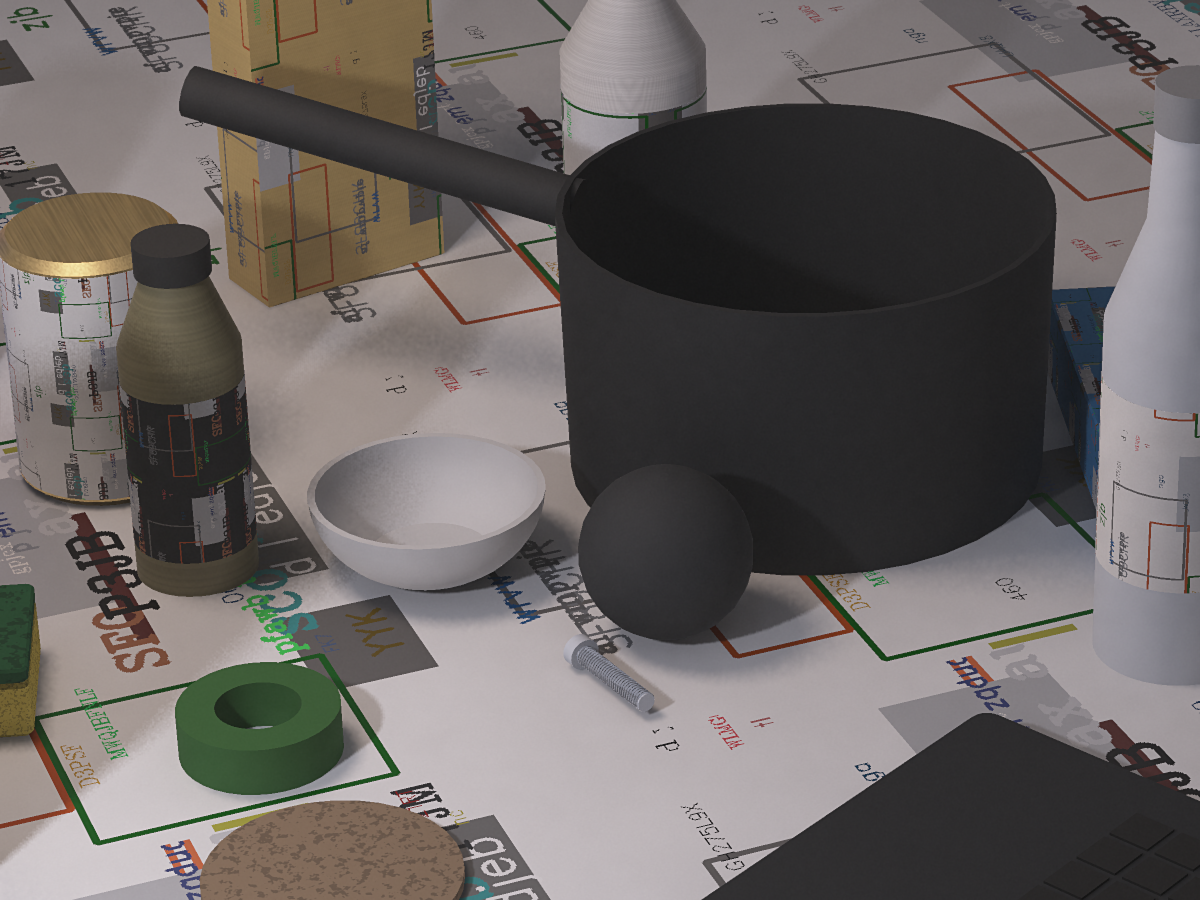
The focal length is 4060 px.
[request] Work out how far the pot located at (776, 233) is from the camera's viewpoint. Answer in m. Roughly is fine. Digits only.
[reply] 1.7
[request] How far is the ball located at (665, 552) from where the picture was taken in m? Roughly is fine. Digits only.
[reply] 1.5
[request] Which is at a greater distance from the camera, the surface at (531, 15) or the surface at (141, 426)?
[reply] surface at (531, 15)
